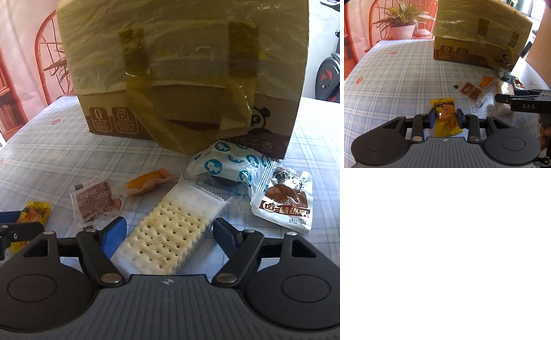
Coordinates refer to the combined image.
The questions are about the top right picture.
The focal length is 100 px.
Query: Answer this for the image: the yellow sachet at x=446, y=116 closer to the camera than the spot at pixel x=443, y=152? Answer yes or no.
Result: No.
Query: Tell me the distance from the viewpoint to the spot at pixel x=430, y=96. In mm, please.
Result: 192
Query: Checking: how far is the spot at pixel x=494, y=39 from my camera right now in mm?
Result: 218
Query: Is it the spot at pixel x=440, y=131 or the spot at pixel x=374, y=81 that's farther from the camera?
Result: spot at pixel x=374, y=81
